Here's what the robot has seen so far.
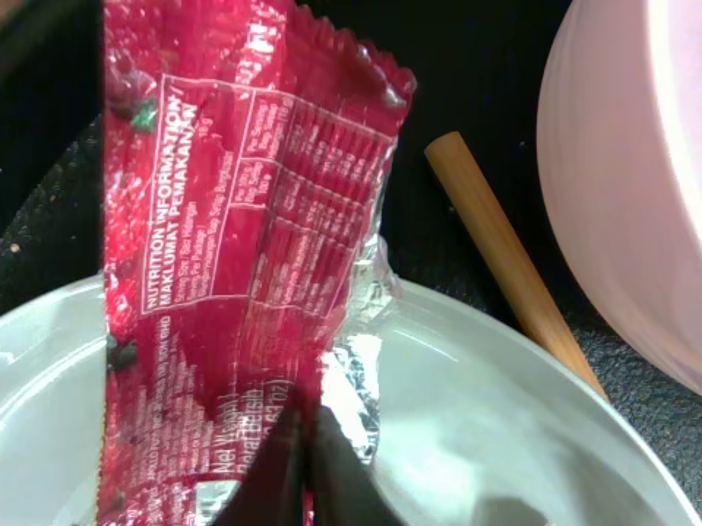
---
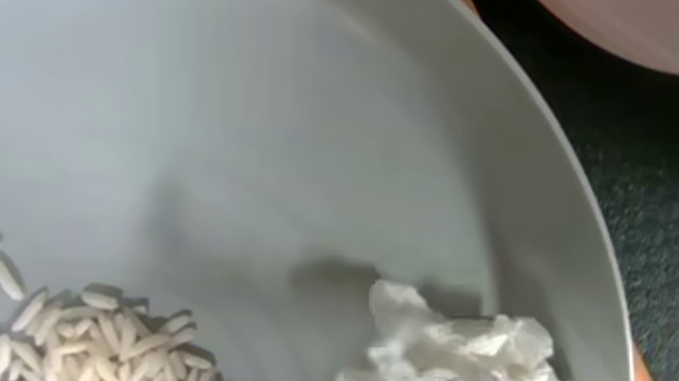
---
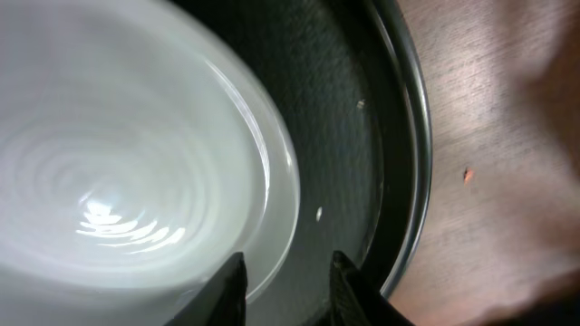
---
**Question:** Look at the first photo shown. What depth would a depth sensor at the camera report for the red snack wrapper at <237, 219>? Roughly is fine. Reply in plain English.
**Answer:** 73 millimeters, roughly.

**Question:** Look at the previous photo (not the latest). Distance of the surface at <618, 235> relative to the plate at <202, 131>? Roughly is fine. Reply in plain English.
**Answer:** Somewhere around 84 millimeters.

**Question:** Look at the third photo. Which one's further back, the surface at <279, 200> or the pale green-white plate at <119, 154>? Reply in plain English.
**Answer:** The surface at <279, 200> is deeper.

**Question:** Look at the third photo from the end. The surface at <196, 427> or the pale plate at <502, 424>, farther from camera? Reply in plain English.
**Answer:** Farther: the pale plate at <502, 424>

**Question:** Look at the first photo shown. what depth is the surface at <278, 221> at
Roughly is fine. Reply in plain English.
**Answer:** 75 millimeters from the camera.

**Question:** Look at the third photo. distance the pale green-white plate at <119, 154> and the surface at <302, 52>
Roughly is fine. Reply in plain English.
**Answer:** Just about 94 millimeters.

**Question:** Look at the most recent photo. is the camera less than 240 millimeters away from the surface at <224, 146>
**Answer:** yes

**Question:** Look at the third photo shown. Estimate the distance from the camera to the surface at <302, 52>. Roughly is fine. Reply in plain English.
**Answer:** The camera is 125 millimeters from the surface at <302, 52>.

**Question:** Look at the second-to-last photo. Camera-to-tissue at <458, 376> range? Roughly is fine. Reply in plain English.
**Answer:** Maybe 110 millimeters.

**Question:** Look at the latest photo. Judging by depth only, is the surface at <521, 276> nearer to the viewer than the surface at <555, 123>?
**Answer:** no

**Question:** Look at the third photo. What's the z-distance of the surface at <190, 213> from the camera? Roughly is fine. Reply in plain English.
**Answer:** 153 millimeters.

